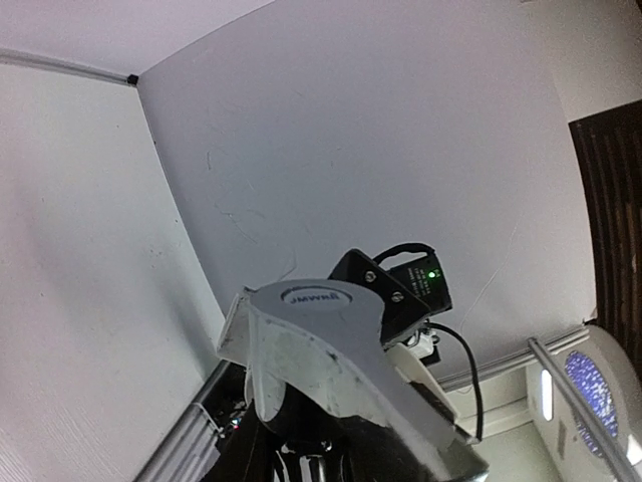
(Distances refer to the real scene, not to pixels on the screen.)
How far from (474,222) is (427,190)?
134 mm

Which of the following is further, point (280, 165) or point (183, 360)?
point (280, 165)

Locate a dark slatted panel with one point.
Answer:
[611, 211]

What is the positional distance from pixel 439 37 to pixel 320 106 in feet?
1.046

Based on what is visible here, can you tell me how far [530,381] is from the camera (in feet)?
15.174

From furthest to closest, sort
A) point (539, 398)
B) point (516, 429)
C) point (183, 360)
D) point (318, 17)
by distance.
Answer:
point (516, 429), point (539, 398), point (318, 17), point (183, 360)

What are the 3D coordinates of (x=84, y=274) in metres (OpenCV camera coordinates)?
(-0.367, 0.064, 0.464)

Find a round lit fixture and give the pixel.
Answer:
[599, 386]

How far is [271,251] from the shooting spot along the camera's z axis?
0.816 m

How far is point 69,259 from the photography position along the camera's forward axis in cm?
44.2

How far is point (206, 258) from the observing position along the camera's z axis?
835mm

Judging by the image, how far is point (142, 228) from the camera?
64.5 centimetres

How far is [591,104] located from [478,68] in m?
0.899

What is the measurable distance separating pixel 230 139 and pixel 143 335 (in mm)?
480

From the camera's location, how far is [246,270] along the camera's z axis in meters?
0.837

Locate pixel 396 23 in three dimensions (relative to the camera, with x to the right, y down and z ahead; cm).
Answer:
(18.8, -47.2, 64.9)

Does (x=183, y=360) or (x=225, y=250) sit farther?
(x=225, y=250)

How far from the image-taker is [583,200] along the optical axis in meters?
0.649

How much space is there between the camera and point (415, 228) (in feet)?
2.444
